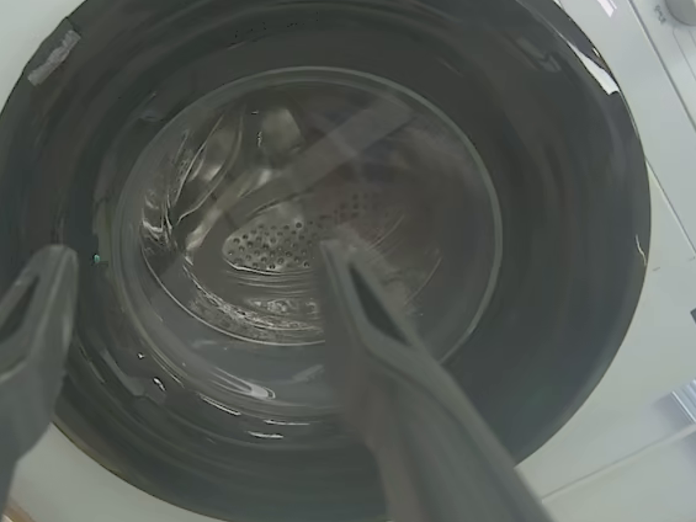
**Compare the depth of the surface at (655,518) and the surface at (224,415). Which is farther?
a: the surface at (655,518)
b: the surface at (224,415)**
a

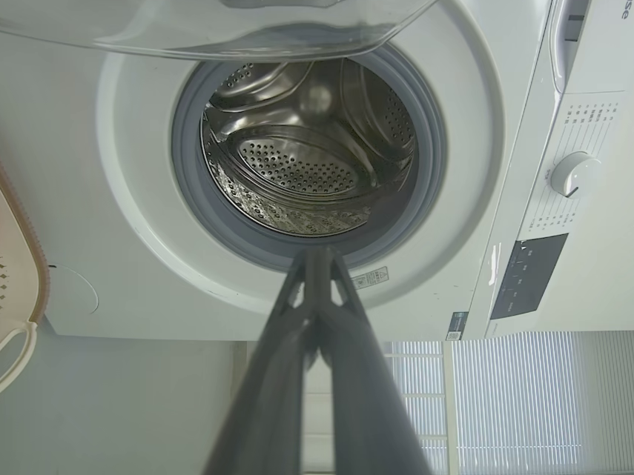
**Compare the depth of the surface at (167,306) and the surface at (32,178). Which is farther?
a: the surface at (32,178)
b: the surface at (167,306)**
b

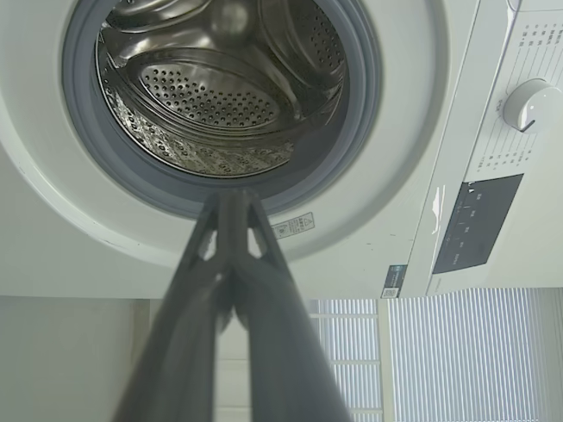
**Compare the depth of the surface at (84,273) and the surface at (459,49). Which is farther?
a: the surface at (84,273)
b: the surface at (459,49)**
a

